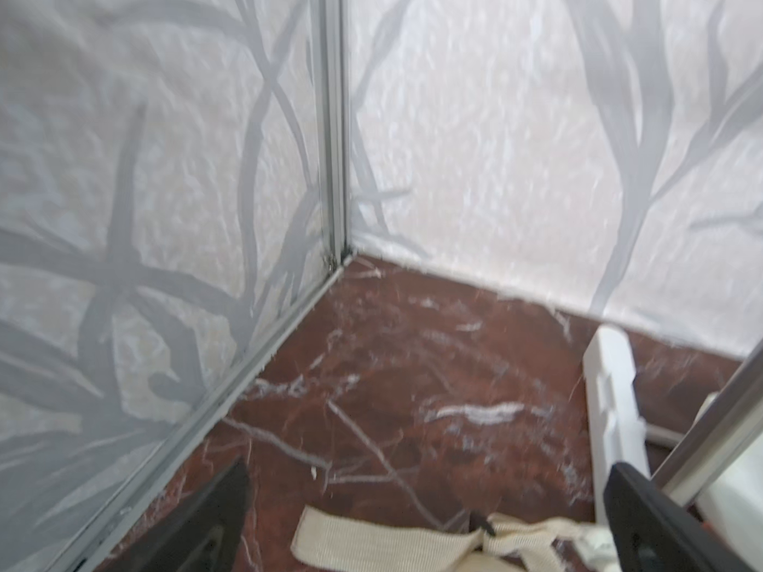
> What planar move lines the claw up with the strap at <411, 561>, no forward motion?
That's 0.9 centimetres left and 17.1 centimetres down.
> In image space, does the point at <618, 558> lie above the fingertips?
No.
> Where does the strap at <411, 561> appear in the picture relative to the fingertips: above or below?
In the picture, the strap at <411, 561> is below the fingertips.
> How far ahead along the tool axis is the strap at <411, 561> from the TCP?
7.0 centimetres more.
